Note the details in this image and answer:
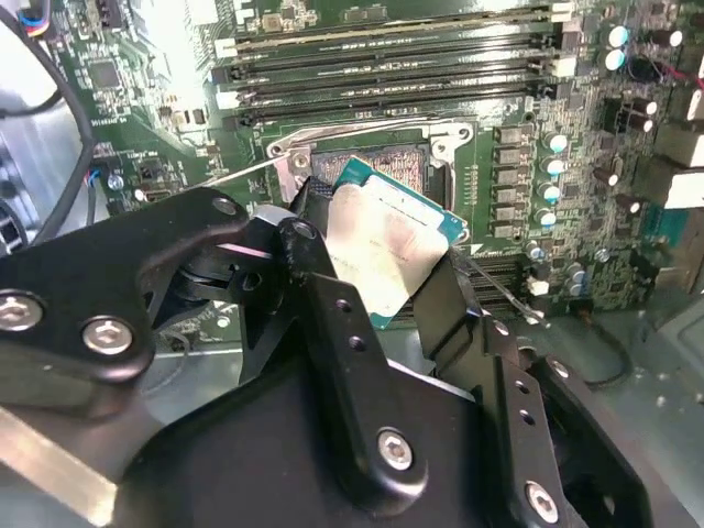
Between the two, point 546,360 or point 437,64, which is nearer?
point 546,360

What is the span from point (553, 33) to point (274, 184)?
14.8 centimetres

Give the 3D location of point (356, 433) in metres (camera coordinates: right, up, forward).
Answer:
(0.001, -0.025, 0.062)

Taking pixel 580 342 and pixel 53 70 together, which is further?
pixel 580 342

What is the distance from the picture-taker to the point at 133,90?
20.9 centimetres

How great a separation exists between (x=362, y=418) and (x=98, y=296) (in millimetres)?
45

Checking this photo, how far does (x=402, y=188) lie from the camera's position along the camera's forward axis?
142 mm

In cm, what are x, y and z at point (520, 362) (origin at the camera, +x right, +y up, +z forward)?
(4.5, -2.7, 11.4)

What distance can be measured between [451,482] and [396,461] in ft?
0.05

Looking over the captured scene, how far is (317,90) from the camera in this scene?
20.6cm

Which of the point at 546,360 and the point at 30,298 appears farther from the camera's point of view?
the point at 546,360

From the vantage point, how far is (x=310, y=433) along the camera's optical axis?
0.222ft

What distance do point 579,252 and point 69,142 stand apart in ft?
0.96

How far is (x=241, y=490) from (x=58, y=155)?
24.9 centimetres

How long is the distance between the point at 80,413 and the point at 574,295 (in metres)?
0.26

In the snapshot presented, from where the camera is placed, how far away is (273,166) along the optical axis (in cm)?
22.7

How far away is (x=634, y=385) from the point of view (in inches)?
8.75

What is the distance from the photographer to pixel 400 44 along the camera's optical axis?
0.648 ft

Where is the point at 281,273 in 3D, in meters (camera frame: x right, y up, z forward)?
(-0.017, -0.003, 0.104)

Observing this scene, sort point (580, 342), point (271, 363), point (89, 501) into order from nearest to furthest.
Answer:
1. point (89, 501)
2. point (271, 363)
3. point (580, 342)

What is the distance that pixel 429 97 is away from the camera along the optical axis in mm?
208

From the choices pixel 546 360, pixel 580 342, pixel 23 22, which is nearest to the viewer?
pixel 546 360

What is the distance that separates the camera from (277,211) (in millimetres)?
129
